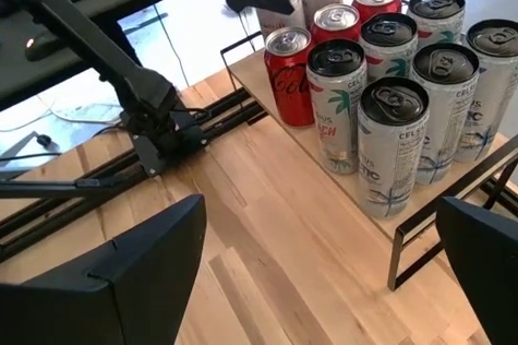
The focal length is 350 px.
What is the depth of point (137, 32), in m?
2.627
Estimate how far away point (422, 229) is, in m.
0.371
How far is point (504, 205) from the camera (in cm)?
52.5
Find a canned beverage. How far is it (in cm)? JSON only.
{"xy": [337, 73], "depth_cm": 31.7}
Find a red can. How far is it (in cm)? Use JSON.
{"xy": [288, 40], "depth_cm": 41.2}
